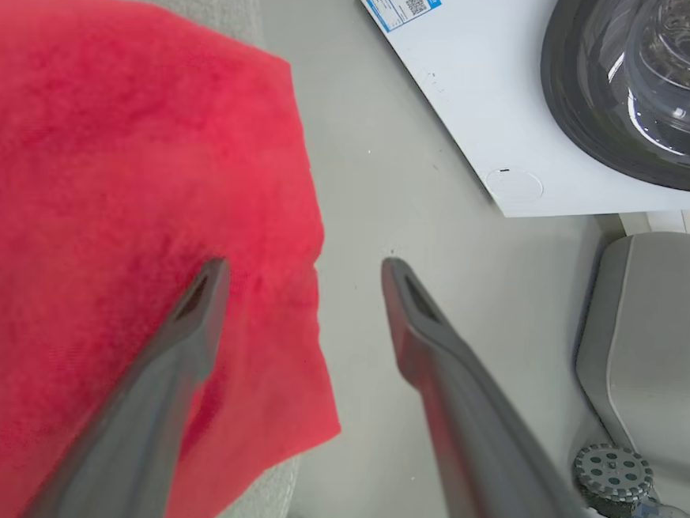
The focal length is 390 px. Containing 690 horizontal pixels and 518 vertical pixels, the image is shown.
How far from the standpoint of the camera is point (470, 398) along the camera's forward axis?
72 millimetres

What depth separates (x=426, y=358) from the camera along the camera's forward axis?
0.08m

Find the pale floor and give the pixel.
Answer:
(363, 330)

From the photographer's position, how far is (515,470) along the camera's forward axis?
0.06 m

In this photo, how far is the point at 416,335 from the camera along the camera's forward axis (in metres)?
0.08
